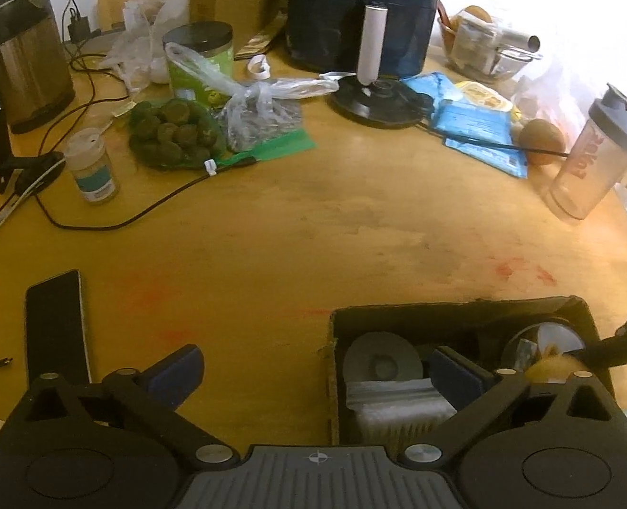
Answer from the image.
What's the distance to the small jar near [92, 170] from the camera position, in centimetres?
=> The small jar near [92, 170] sits about 34 cm away.
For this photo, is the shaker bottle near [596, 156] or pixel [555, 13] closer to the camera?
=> The shaker bottle near [596, 156] is in front.
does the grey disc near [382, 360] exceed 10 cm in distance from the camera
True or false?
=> True.
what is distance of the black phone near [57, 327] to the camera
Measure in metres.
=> Somewhere near 0.27 m.
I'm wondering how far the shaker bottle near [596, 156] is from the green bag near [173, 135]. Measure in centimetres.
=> Just about 53 cm.
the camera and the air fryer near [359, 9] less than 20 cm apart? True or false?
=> False.
